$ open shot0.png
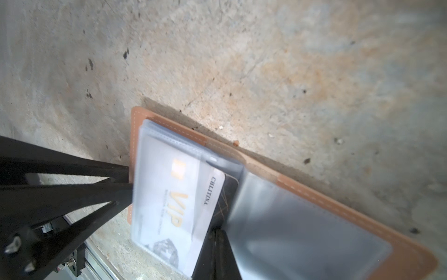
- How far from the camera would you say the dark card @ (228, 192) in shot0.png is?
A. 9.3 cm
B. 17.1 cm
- A. 9.3 cm
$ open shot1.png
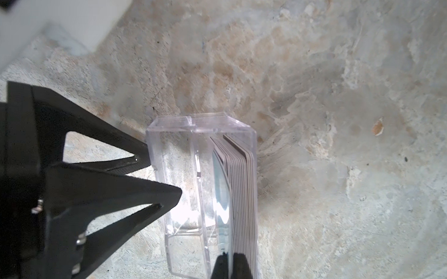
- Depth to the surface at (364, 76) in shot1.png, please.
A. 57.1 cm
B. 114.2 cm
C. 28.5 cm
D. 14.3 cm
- D. 14.3 cm
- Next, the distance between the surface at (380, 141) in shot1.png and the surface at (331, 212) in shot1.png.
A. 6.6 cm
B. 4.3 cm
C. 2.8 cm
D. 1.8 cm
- A. 6.6 cm
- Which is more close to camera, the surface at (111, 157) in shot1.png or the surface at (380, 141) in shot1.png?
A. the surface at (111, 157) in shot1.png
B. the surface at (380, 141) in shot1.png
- B. the surface at (380, 141) in shot1.png
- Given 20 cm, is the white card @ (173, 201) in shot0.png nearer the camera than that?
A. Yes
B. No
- A. Yes
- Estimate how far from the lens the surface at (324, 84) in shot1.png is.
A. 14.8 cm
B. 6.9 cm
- A. 14.8 cm
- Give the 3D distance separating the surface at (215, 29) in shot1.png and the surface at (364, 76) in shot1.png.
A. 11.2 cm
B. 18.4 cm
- A. 11.2 cm
